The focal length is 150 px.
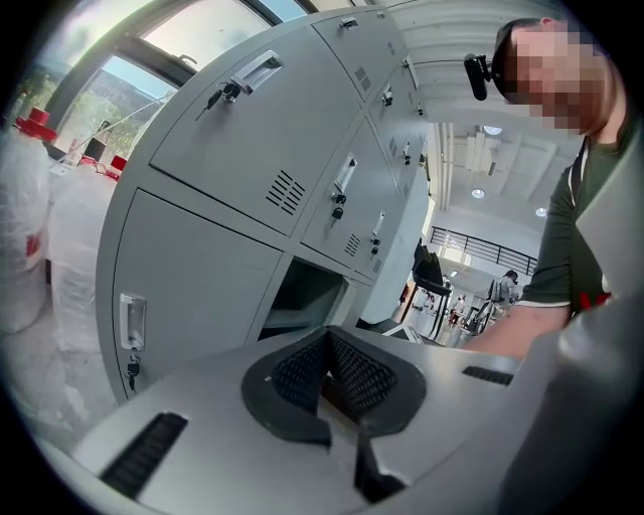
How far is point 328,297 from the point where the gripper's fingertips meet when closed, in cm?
45.7

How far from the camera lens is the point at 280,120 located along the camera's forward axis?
206 millimetres

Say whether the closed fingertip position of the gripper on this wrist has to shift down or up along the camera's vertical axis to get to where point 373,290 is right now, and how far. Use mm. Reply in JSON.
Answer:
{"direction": "down", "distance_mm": 140}

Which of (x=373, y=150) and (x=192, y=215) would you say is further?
(x=373, y=150)

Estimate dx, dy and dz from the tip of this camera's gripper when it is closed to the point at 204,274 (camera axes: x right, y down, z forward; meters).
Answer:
(-0.197, -0.023, 0.093)

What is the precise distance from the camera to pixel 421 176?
830 millimetres

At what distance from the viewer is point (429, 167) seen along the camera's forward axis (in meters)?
4.14

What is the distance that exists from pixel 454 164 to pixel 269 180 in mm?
6383

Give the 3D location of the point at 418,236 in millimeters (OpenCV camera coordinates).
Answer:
(739, -143, 1081)

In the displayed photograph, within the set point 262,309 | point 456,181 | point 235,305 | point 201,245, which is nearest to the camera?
point 201,245

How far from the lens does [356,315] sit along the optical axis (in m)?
0.73

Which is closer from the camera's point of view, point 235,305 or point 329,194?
point 235,305

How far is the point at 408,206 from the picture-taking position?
32.88 inches

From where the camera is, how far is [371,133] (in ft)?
1.28

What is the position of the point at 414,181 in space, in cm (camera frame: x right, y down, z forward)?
(56.4, -46.2, 81.8)

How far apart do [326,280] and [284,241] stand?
314 millimetres

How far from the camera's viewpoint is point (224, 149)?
169mm

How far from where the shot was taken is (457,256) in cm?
454.6

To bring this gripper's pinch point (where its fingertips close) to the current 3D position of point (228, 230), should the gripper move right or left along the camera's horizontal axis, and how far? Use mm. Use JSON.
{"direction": "left", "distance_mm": 158}

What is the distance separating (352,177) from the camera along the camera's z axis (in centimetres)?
39.1

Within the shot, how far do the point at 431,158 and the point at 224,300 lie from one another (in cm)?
599.3

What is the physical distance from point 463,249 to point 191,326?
22.236 feet

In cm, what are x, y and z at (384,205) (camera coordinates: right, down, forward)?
(25.3, -20.6, 59.2)

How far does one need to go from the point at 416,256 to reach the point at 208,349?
1.55 meters

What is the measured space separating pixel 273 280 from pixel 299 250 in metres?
0.09

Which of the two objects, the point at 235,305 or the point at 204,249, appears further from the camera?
the point at 235,305

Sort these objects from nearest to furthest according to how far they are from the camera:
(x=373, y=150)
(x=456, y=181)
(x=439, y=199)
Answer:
(x=373, y=150) < (x=456, y=181) < (x=439, y=199)
